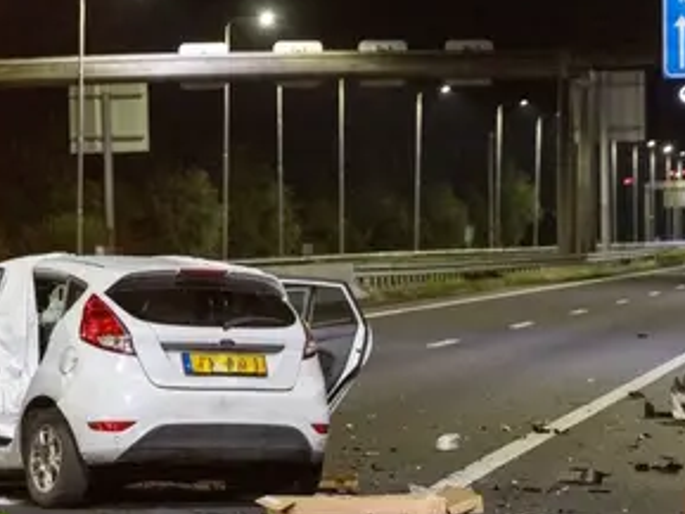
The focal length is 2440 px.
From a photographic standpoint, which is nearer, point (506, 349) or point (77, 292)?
point (77, 292)

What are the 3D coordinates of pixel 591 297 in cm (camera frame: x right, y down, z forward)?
(536, 87, 5281)

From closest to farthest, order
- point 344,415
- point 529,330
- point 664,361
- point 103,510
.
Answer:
point 103,510
point 344,415
point 664,361
point 529,330

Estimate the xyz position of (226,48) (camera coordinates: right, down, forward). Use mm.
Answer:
(-3067, -5503, 64362)

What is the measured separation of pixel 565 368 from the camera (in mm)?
27509

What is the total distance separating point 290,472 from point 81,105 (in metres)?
37.7

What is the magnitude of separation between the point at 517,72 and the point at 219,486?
50.2m

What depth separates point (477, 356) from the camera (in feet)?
97.5

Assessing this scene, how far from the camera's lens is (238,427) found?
13.8 m

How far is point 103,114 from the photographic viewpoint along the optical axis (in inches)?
2009

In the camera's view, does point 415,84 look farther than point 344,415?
Yes

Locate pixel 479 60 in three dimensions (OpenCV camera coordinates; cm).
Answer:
(365, -523, 6522)

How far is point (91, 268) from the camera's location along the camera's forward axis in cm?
1422

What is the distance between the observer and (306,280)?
15552 millimetres

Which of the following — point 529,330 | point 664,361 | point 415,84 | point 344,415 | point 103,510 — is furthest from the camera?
point 415,84

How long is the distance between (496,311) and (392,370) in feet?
58.7

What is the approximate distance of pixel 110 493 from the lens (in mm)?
14428

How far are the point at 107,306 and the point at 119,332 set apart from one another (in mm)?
202

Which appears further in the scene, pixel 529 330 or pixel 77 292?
pixel 529 330

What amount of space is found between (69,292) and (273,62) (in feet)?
164

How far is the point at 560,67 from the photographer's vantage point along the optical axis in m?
63.5

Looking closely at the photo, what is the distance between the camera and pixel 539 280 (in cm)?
6611

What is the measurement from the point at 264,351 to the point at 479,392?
984 centimetres
